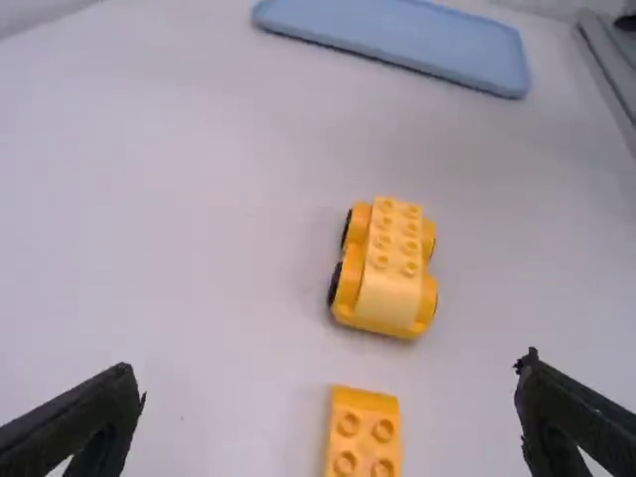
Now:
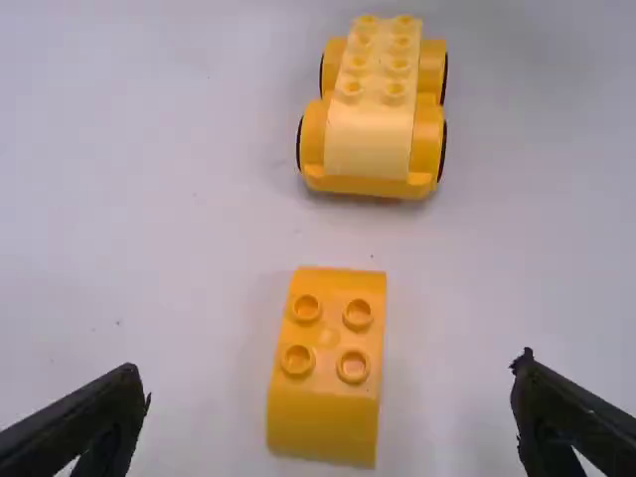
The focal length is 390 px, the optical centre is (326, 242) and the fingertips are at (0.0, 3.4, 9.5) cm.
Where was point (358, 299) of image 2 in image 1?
[385, 419]
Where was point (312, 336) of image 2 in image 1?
[353, 445]
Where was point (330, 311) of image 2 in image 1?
[365, 426]
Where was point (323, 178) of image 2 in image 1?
[351, 317]
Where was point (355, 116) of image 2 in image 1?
[382, 281]
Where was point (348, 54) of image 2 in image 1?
[375, 229]
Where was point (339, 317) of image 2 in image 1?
[371, 431]
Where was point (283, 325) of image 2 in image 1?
[332, 435]
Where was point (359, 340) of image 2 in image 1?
[385, 450]
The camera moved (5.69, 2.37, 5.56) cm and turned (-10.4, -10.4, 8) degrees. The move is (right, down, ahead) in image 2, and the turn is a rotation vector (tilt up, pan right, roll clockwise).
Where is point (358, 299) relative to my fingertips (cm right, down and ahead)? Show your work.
Same point in image 1: (385, 419)
Lens distortion: small
Corrected for the turn = (385, 419) rotated by (10.4, 10.4, -8) degrees = (474, 331)
Parallax in x = 474 - 358 = 116 px
Pixels from centre = 474 - 326 = 148 px
Depth = (focal length * move right - pixels from centre * move ahead) / parallax = (390 * 5.69 - 148 * 5.56) / 116 = (2219.1 - 822.88) / 116 = 1396.22 / 116 = 12.0 cm
Right of the camera = (x - centre x) * depth / focal length = (358 - 326) * 12.0 / 390 = 1.0 cm
Down from the camera = (y - centre y) * depth / focal length = (299 - 242) * 12.0 / 390 = 1.8 cm
From the fingertips = (right, down, depth) - fingertips = (1.0, 1.8, 12.0) - (0.0, 3.4, 9.5) = (1.0, -1.6, 2.5) cm
Is that point where the fingertips would close? no
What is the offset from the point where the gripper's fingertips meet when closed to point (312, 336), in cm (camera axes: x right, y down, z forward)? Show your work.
Same point in image 1: (353, 445)
Lens distortion: small
Corrected for the turn = (353, 445) rotated by (10.4, 10.4, -8) degrees = (444, 357)
Parallax in x = 444 - 312 = 132 px
Pixels from centre = 444 - 326 = 118 px
Depth = (focal length * move right - pixels from centre * move ahead) / parallax = (390 * 5.69 - 118 * 5.56) / 132 = (2219.1 - 656.08) / 132 = 1563.02 / 132 = 11.8 cm
Right of the camera = (x - centre x) * depth / focal length = (312 - 326) * 11.8 / 390 = -0.4 cm
Down from the camera = (y - centre y) * depth / focal length = (336 - 242) * 11.8 / 390 = 2.8 cm
From the fingertips = (right, down, depth) - fingertips = (-0.4, 2.8, 11.8) - (0.0, 3.4, 9.5) = (-0.4, -0.6, 2.3) cm
Is that point where the fingertips would close? no
